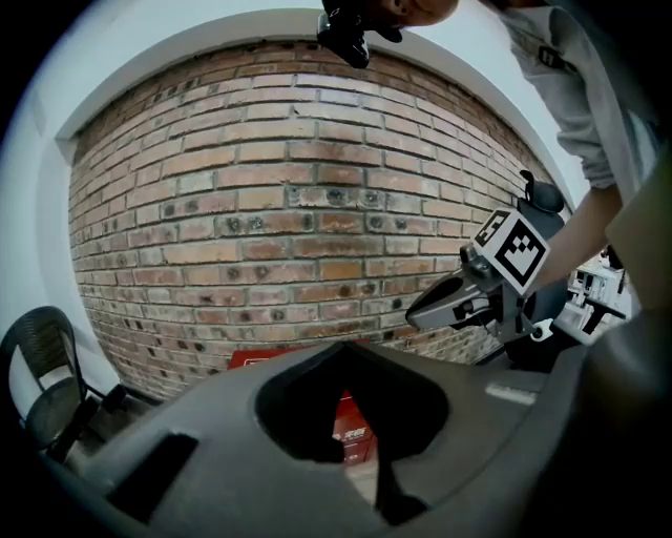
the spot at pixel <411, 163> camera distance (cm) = 37.5
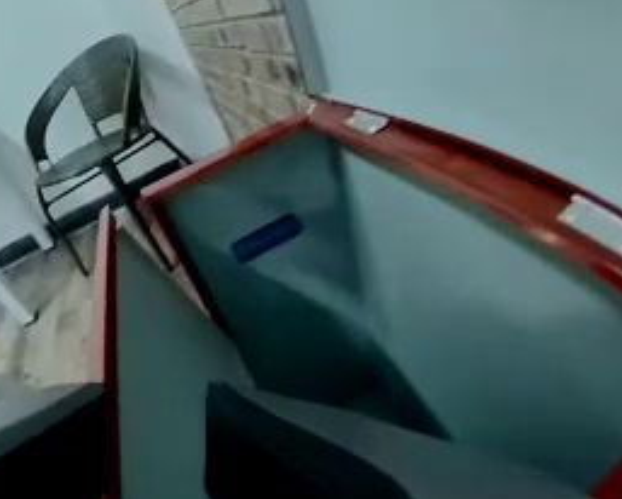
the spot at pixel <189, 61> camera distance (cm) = 114.2
